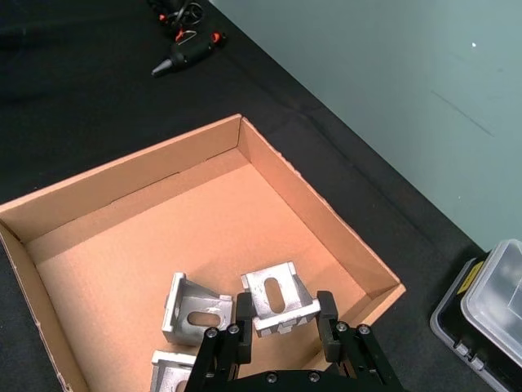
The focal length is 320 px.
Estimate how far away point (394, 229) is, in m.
0.30
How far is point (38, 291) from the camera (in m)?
0.20
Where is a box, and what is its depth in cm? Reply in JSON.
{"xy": [207, 204], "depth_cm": 28.1}
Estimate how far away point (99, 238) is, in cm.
24.6
